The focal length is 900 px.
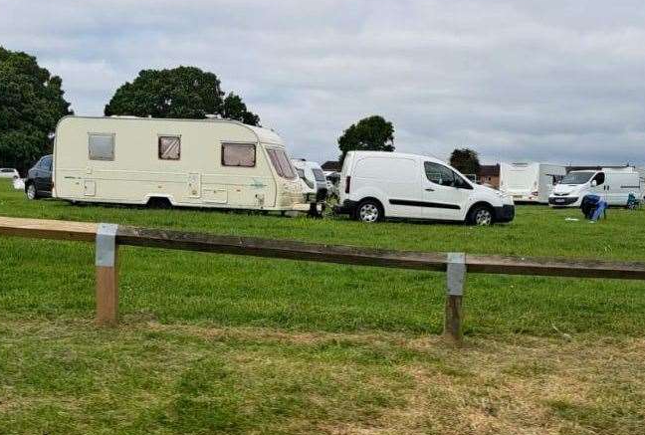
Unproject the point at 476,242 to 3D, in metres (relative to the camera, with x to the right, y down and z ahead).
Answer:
(2.81, 0.45, 16.23)

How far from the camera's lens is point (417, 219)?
22.7 metres

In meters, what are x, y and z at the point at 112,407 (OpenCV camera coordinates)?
(-1.02, 0.93, 4.53)

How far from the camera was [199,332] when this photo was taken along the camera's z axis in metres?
6.48

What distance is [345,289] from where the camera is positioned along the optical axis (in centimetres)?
928

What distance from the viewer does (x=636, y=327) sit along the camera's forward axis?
7153 mm

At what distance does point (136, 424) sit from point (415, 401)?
1.43 metres

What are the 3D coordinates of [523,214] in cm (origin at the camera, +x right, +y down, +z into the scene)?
(683, -10, 3016)

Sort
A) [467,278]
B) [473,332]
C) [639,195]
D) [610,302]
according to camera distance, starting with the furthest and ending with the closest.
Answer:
[639,195] > [467,278] > [610,302] > [473,332]

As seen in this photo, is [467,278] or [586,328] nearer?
[586,328]

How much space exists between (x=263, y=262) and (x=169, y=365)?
19.4ft

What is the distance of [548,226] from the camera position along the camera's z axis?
73.4 ft

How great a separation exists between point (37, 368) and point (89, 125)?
19115 mm

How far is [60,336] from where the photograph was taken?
6262mm

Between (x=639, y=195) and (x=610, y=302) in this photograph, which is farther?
(x=639, y=195)

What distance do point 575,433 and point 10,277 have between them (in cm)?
650

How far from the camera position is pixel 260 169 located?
74.6ft

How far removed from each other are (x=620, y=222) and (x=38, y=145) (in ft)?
185

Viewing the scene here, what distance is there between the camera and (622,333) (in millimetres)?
6913

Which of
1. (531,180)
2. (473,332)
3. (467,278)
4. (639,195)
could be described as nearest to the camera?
(473,332)

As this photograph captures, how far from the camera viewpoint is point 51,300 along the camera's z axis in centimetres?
785

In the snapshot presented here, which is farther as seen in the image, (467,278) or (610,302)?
(467,278)

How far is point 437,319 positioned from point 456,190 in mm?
15210
